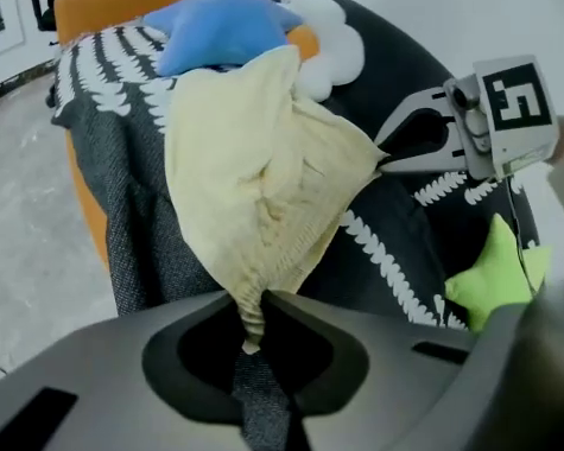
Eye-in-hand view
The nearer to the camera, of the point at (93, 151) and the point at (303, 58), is the point at (93, 151).
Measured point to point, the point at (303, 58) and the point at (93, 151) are 441 millimeters apart.
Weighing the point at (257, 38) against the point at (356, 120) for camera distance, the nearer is the point at (257, 38).
